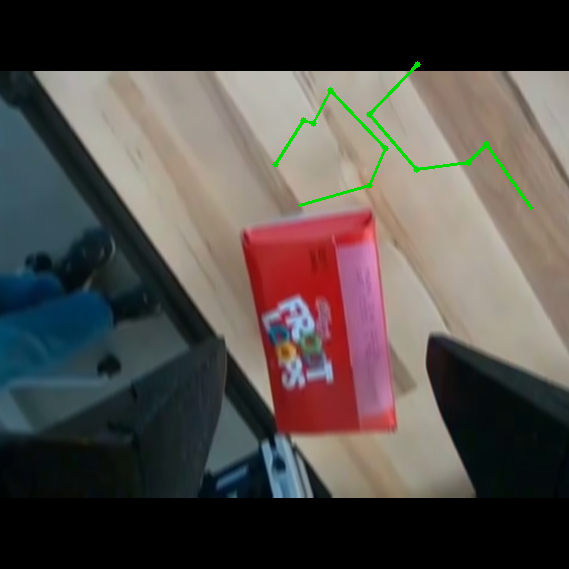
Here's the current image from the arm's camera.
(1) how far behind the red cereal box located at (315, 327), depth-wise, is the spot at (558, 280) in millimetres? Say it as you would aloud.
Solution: one hundred one millimetres
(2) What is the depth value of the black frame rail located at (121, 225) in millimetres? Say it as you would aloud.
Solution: two hundred fifty-eight millimetres
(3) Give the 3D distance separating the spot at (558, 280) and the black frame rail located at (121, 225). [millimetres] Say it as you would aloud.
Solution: two hundred seventy-five millimetres
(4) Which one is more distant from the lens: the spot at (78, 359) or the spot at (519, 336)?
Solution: the spot at (78, 359)
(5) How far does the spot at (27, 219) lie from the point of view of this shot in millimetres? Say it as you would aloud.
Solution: one thousand one hundred ninety-four millimetres
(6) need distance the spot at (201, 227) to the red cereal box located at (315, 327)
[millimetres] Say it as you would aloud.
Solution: one hundred fifty-three millimetres
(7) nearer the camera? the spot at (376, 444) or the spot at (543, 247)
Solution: the spot at (543, 247)
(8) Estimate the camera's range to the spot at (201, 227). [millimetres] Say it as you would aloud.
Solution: two hundred forty-nine millimetres
